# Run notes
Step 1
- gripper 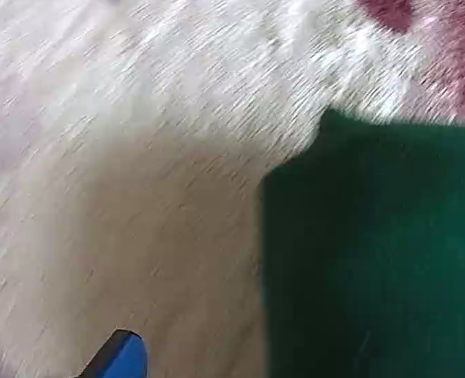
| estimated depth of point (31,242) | 207mm. |
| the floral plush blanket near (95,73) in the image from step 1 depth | 225mm. |
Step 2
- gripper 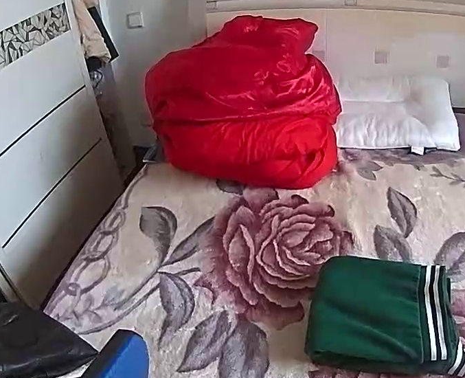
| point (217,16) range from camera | 2329mm. |
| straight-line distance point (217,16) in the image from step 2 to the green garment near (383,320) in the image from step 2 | 2029mm. |
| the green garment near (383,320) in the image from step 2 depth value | 791mm. |
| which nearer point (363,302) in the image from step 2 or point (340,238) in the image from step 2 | Point (363,302) in the image from step 2. |
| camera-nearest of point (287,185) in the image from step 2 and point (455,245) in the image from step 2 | Point (455,245) in the image from step 2. |
